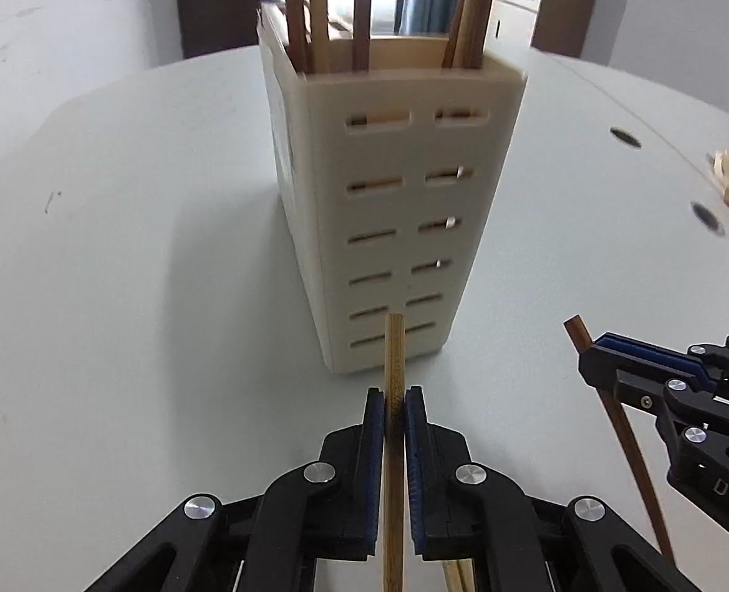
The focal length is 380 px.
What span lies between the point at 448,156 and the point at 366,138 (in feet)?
0.089

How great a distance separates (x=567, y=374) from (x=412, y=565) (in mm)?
143

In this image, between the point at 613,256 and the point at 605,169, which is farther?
the point at 605,169

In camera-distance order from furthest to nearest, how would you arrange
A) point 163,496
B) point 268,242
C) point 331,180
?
point 268,242 → point 163,496 → point 331,180

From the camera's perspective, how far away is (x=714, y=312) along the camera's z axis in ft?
0.775

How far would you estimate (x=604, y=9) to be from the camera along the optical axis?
1.297 m

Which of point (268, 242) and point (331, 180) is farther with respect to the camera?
point (268, 242)

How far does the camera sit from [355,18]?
10.3cm

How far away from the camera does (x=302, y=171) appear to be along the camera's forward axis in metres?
0.109

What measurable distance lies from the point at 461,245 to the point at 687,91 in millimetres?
2701

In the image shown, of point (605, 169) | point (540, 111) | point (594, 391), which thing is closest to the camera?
point (594, 391)

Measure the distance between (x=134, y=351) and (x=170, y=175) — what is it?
194mm

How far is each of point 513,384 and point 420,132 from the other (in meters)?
0.157

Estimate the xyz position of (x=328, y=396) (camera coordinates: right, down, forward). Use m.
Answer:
(-0.019, 0.053, 0.197)

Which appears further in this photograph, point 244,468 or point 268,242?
point 268,242

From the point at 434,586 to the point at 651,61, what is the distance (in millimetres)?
2465

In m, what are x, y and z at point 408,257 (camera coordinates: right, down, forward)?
(0.016, -0.014, 0.141)

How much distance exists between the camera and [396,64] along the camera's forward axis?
121 millimetres

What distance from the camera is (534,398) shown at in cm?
19.7

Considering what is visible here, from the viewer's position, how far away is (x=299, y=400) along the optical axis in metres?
0.195

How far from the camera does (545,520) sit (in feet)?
0.210

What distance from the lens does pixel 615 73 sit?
2.297 ft

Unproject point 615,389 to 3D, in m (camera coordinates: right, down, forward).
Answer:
(0.098, 0.036, 0.123)
